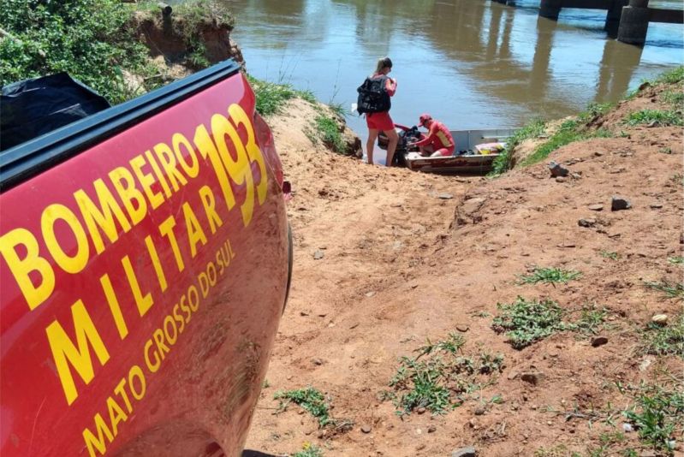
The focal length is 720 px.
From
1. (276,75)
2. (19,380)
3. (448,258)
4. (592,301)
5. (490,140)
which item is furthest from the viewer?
(276,75)

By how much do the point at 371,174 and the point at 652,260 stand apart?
508 cm

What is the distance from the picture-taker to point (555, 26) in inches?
1109

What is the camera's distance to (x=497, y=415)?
10.5 ft

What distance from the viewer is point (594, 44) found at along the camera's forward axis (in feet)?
81.8

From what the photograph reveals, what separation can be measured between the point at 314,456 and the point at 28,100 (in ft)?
6.38

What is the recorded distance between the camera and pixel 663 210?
16.4 feet

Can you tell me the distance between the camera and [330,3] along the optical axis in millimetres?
31109

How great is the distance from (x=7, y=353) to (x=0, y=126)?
147cm

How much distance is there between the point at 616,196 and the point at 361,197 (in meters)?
3.24

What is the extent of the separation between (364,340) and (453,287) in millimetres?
690

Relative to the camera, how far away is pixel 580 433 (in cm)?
292

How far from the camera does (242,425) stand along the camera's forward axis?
2484mm

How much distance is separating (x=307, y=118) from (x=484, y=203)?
15.8ft

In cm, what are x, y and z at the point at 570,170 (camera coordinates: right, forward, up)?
(203, 635, 51)

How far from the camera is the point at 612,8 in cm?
2808

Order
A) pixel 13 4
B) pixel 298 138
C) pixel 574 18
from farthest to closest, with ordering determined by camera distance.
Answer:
pixel 574 18, pixel 298 138, pixel 13 4

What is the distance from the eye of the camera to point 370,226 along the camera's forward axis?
278 inches

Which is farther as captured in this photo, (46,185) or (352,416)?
(352,416)

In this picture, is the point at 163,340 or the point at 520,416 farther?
the point at 520,416

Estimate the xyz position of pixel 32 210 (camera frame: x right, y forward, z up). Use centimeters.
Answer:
(-65, 150, 4)

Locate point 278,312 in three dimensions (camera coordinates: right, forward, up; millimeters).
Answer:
(-249, 2812, -331)

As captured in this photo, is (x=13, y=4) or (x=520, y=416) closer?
(x=520, y=416)
